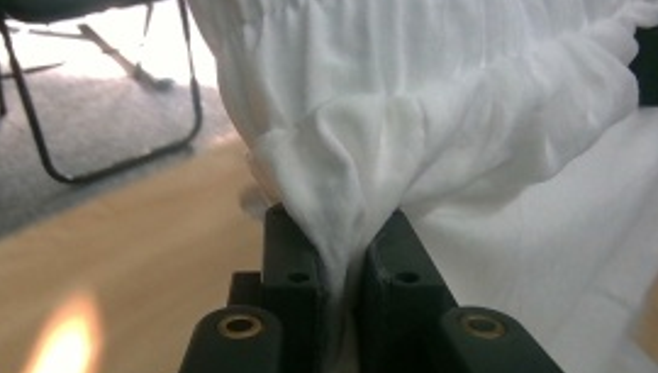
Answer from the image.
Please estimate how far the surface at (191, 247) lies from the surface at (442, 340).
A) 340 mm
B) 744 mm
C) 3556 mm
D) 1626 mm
A)
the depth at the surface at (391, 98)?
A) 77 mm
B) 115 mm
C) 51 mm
B)
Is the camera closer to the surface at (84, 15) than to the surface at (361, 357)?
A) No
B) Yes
A)
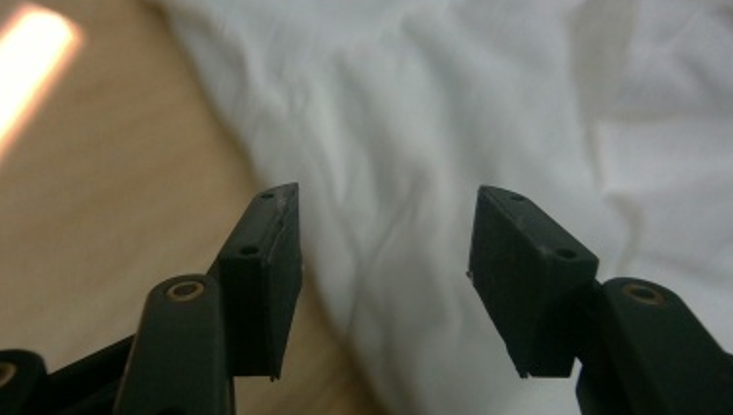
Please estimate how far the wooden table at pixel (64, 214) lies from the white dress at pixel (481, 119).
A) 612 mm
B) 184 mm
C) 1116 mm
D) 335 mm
B)
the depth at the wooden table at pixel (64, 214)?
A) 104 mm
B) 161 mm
B)
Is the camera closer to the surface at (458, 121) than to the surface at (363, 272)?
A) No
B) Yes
A)
